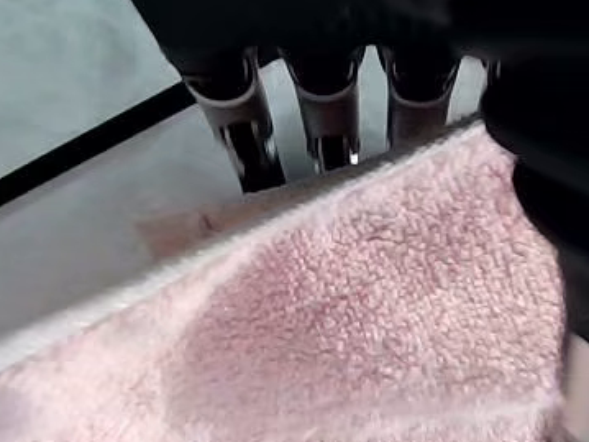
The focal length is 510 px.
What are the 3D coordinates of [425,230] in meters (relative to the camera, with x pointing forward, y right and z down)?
(0.131, 0.034, 0.002)

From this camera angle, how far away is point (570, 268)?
70mm

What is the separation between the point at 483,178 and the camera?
125 millimetres

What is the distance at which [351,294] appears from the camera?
0.137 meters

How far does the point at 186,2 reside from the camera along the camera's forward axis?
82mm

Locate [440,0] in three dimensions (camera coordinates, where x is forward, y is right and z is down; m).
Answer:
(0.067, 0.019, -0.029)

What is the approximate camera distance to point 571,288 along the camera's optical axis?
73 millimetres

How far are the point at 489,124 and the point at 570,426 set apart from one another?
0.069m

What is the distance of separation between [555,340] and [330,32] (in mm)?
99

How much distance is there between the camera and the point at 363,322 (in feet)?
0.451

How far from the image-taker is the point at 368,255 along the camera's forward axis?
0.135 meters

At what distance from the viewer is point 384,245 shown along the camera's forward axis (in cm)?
13.3

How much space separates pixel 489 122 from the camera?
2.86 inches

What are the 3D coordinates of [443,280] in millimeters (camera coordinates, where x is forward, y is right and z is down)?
(131, 40, 16)
